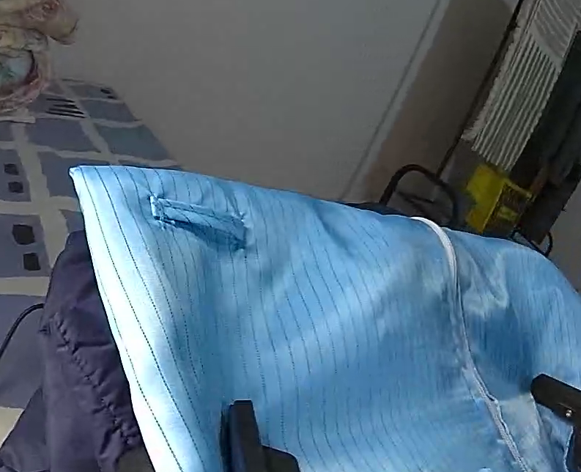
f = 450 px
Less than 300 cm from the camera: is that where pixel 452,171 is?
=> yes
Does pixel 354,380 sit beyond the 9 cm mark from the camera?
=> yes
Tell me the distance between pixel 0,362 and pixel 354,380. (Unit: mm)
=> 267 mm
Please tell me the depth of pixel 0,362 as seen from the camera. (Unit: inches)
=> 10.7 in
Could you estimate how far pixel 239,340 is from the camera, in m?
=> 0.133 m
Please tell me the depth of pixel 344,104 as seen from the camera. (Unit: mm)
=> 1565 mm
